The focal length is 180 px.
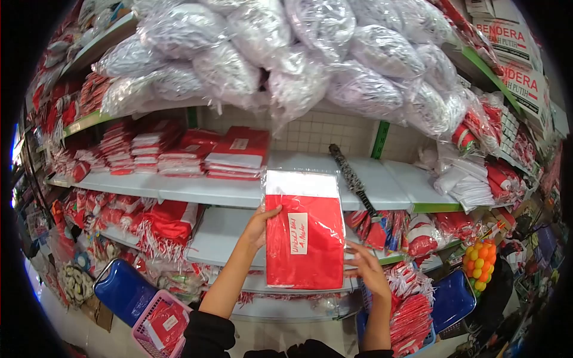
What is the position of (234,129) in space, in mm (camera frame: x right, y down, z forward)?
(-260, -225, 761)

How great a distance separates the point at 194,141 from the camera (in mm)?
651

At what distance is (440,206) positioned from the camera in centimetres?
58.8

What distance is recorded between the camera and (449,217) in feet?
2.536

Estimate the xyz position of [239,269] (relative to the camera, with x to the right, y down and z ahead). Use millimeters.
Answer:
(-116, 189, 346)

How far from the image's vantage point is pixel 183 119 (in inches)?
26.89

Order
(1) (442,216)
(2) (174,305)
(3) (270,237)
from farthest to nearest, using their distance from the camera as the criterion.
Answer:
(1) (442,216) → (2) (174,305) → (3) (270,237)

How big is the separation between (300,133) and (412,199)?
0.548 meters

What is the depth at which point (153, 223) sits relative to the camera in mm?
622

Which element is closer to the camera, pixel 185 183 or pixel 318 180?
pixel 318 180

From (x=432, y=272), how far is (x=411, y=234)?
2.219ft

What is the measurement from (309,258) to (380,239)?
0.507 meters

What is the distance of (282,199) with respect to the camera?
415mm

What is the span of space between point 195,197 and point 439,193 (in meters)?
0.951

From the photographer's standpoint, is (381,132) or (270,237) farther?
(381,132)

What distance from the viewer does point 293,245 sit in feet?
1.336

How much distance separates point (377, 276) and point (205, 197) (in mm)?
492

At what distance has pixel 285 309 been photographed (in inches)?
41.78

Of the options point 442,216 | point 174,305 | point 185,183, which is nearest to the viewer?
point 185,183

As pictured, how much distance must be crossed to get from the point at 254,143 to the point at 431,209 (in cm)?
73.7

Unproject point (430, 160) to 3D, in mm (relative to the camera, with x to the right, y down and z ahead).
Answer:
(744, -106, 799)

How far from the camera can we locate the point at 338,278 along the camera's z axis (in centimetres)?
38.3

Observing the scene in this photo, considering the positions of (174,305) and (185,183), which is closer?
(185,183)
